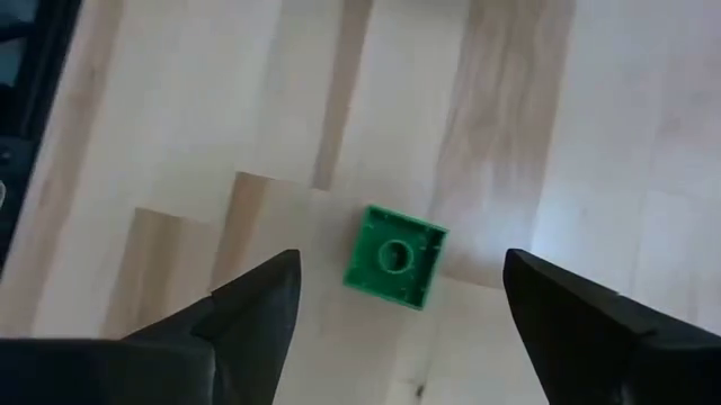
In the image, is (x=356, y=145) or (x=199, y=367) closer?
(x=199, y=367)

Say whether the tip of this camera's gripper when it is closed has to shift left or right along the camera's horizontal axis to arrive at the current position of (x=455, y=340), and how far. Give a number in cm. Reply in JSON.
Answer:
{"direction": "right", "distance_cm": 2.7}

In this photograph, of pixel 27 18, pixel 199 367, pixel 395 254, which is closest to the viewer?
pixel 199 367

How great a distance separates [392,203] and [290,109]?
62mm

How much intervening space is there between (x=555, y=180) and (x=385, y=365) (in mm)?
106

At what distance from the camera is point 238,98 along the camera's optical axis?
0.542ft

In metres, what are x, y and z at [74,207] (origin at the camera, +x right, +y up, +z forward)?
(-0.131, -0.001, 0.164)

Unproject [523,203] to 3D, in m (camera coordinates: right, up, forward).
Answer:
(0.067, 0.001, 0.155)

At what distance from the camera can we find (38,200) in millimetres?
165

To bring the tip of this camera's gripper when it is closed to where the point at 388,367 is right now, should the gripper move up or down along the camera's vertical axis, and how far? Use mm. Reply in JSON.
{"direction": "down", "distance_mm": 49}

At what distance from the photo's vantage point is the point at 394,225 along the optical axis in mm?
149

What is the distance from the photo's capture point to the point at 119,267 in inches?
6.30

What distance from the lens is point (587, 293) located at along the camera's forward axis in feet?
0.245

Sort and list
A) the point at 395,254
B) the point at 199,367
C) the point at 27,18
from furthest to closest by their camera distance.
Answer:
the point at 27,18 > the point at 395,254 > the point at 199,367

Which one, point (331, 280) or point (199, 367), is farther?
point (331, 280)

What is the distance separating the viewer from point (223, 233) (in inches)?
6.27

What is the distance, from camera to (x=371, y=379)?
5.93 inches

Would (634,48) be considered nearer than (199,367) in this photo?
No

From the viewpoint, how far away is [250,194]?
160 mm

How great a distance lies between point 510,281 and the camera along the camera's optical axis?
0.331 feet

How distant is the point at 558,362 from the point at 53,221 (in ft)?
0.668

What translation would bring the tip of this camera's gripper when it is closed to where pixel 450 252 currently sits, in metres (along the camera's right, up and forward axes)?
(0.025, -0.002, 0.045)

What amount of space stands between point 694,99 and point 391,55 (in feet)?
0.434

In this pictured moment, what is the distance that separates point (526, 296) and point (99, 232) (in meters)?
0.175

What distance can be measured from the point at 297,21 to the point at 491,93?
94mm

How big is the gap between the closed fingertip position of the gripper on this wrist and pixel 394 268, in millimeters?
38

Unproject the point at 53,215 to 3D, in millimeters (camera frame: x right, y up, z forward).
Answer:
(-141, -5, 164)
